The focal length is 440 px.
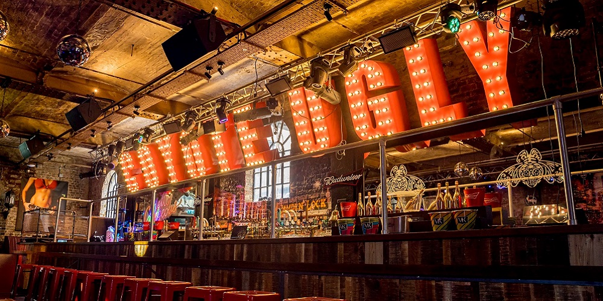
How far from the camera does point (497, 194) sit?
17.9 feet

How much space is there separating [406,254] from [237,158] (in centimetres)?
770

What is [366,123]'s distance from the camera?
24.5 ft

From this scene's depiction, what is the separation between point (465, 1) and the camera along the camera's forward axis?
646cm

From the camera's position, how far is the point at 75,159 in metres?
17.4

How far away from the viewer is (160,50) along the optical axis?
8.18 meters

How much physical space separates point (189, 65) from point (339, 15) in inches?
105

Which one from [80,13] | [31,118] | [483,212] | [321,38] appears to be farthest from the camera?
[31,118]

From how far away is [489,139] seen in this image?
964cm

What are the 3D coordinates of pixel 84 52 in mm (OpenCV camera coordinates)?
(-2615, -1189, 5309)

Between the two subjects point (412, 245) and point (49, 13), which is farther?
point (49, 13)

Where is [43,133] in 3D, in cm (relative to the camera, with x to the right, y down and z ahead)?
(-756, -50, 1288)

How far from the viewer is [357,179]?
26.8 ft

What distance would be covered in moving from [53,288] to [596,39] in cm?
801

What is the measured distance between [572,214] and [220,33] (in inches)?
184

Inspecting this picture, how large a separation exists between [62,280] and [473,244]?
5366 millimetres

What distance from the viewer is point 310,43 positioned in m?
8.13

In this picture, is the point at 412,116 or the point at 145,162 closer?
the point at 412,116

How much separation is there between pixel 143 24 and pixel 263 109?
8.65 ft

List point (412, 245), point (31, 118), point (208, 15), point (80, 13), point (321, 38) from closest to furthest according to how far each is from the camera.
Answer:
1. point (412, 245)
2. point (208, 15)
3. point (80, 13)
4. point (321, 38)
5. point (31, 118)

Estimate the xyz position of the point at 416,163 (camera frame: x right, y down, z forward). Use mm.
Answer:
(3575, 403, 13695)

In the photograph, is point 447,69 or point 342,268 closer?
point 342,268

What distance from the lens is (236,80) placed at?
980 centimetres
